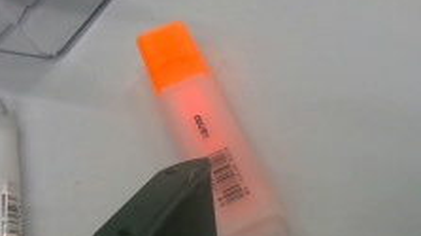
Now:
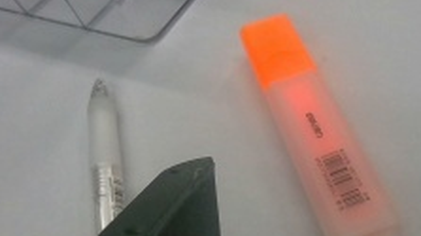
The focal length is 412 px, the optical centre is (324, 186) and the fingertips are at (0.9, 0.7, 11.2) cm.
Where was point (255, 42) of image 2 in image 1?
[150, 50]
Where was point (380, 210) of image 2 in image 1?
[260, 203]
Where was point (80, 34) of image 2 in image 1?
out of view
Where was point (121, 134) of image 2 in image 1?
[21, 150]
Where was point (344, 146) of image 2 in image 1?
[230, 144]
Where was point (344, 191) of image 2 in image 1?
[226, 187]
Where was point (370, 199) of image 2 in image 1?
[251, 193]
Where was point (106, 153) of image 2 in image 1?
[3, 170]
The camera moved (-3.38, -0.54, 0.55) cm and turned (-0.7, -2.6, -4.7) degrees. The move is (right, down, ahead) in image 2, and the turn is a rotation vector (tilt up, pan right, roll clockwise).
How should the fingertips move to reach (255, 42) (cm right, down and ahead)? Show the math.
In image 1: (150, 50)
Lens distortion: small
With the camera's turn undone = (150, 50) rotated by (0.7, 2.6, 4.7) degrees = (183, 34)
Disparity in x = 183 - 255 = -72 px
Pixels from centre = 183 - 324 = -141 px
Depth = (focal length · move right - pixels from centre · move ahead) / disparity = (412 · (-3.38) - (-141) · 0.55) / (-72) = (-1392.56 - (-77.55)) / (-72) = -1315.01 / (-72) = 18.3 cm
Right of the camera = (x - centre x) · depth / focal length = (255 - 324) · 18.3 / 412 = -3.1 cm
Down from the camera = (y - centre y) · depth / focal length = (42 - 186) · 18.3 / 412 = -6.4 cm
From the fingertips = (right, down, depth) - fingertips = (-3.1, -6.4, 18.3) - (0.9, 0.7, 11.2) = (-4.0, -7.1, 7.1) cm
Between the fingers? no
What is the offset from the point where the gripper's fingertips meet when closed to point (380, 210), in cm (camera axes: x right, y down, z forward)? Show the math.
In image 1: (260, 203)
Lens distortion: small
With the camera's turn undone = (260, 203) rotated by (0.7, 2.6, 4.7) degrees = (278, 193)
Disparity in x = 278 - 380 = -102 px
Pixels from centre = 278 - 324 = -46 px
Depth = (focal length · move right - pixels from centre · move ahead) / disparity = (412 · (-3.38) - (-46) · 0.55) / (-102) = (-1392.56 - (-25.3)) / (-102) = -1367.26 / (-102) = 13.4 cm
Right of the camera = (x - centre x) · depth / focal length = (380 - 324) · 13.4 / 412 = 1.8 cm
Down from the camera = (y - centre y) · depth / focal length = (210 - 186) · 13.4 / 412 = 0.8 cm
From the fingertips = (right, down, depth) - fingertips = (1.8, 0.8, 13.4) - (0.9, 0.7, 11.2) = (0.9, 0.1, 2.2) cm
Between the fingers? no
